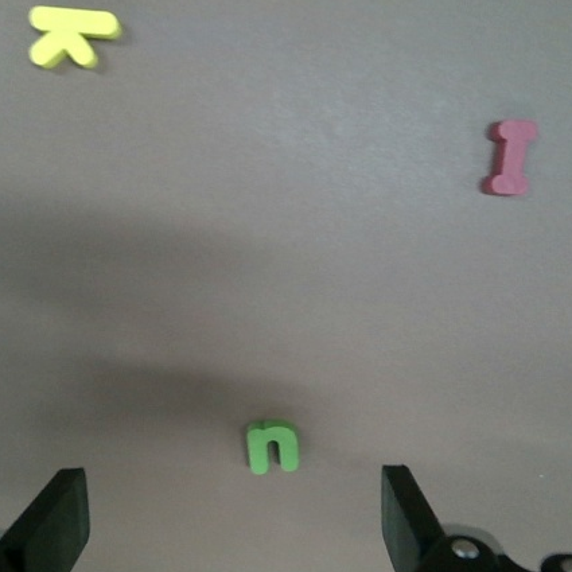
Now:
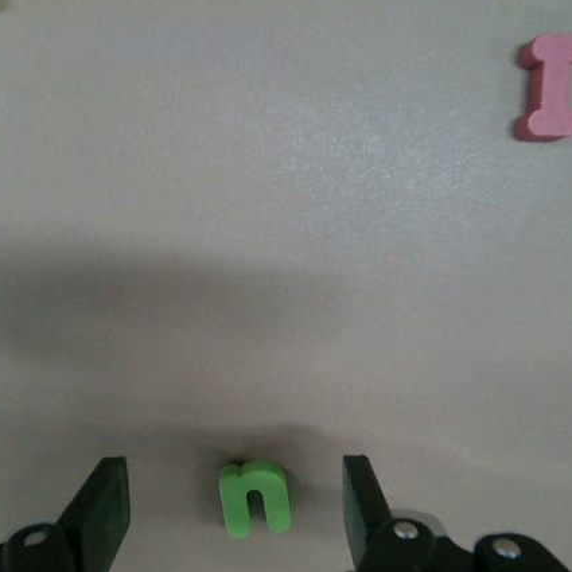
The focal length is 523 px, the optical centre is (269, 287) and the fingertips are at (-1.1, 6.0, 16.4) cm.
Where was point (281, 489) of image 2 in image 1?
[293, 439]
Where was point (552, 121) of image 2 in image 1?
[510, 183]
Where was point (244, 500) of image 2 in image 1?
[264, 447]
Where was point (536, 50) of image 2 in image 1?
[502, 131]
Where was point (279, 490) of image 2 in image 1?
[291, 440]
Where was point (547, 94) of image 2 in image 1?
[507, 163]
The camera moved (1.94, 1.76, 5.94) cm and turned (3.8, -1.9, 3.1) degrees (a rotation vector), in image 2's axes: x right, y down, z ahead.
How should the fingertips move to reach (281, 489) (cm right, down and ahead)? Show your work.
In image 1: (293, 439)
Lens distortion: small
With the camera's turn undone = (293, 439) rotated by (-3.8, 1.9, -3.1) degrees = (320, 476)
Disparity in x = 320 - 281 = 39 px
Pixels from centre = 320 - 269 = 51 px
Depth = (focal length * move right - pixels from centre * move ahead) / disparity = (523 * 1.94 - 51 * 5.94) / 39 = (1014.62 - 302.94) / 39 = 711.68 / 39 = 18.2 cm
Right of the camera = (x - centre x) * depth / focal length = (281 - 269) * 18.2 / 523 = 0.4 cm
Down from the camera = (y - centre y) * depth / focal length = (489 - 287) * 18.2 / 523 = 7.0 cm
From the fingertips = (right, down, depth) - fingertips = (0.4, 7.0, 18.2) - (-1.1, 6.0, 16.4) = (1.5, 1.0, 1.8) cm
If I closed now, would that point be between the fingertips? no
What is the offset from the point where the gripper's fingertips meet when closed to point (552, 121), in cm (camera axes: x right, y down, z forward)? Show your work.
In image 1: (510, 183)
Lens distortion: small
With the camera's turn undone = (510, 183) rotated by (-3.8, 1.9, -3.1) degrees = (523, 204)
Disparity in y = 204 - 121 = 83 px
Pixels from centre = 204 - 287 = -83 px
Depth = (focal length * move down - pixels from centre * move ahead) / disparity = (523 * 1.76 - (-83) * 5.94) / 83 = (920.48 - (-493.02)) / 83 = 1413.5 / 83 = 17.0 cm
Right of the camera = (x - centre x) * depth / focal length = (552 - 269) * 17.0 / 523 = 9.2 cm
Down from the camera = (y - centre y) * depth / focal length = (121 - 287) * 17.0 / 523 = -5.4 cm
From the fingertips = (right, down, depth) - fingertips = (9.2, -5.4, 17.0) - (-1.1, 6.0, 16.4) = (10.3, -11.4, 0.6) cm
If I closed now, would that point be between the fingertips? no
